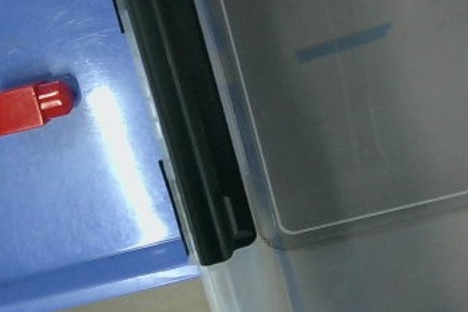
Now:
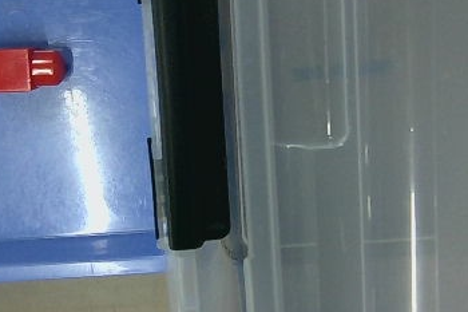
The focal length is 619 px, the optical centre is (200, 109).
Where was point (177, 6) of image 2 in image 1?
[159, 29]
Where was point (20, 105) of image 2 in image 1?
[38, 139]
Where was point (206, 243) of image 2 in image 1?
[236, 251]
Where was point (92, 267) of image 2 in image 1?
[138, 281]
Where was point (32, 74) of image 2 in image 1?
[42, 108]
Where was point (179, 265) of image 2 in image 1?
[213, 278]
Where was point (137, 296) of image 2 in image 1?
[187, 300]
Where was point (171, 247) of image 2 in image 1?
[202, 262]
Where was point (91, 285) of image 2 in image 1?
[142, 298]
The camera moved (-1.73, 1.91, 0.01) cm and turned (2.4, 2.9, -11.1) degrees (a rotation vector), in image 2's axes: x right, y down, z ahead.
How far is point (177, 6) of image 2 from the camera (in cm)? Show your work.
Match in image 1: (159, 29)
Lens distortion: small
Corrected for the turn = (159, 29) rotated by (-2.4, -2.9, 11.1) degrees = (142, 45)
Shift in y = 45 - 6 = 39 px
Pixels from centre = 45 - 109 = -64 px
Depth = (focal length * move down - pixels from centre * move ahead) / shift = (619 * 1.91 - (-64) * 0.01) / 39 = (1182.29 - (-0.64)) / 39 = 1182.93 / 39 = 30.3 cm
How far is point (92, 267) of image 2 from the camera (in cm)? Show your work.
Match in image 1: (138, 281)
Lens distortion: small
Corrected for the turn = (138, 281) rotated by (-2.4, -2.9, 11.1) degrees = (70, 292)
Shift in y = 292 - 267 = 25 px
Pixels from centre = 292 - 109 = 183 px
Depth = (focal length * move down - pixels from centre * move ahead) / shift = (619 * 1.91 - 183 * 0.01) / 25 = (1182.29 - 1.83) / 25 = 1180.46 / 25 = 47.2 cm
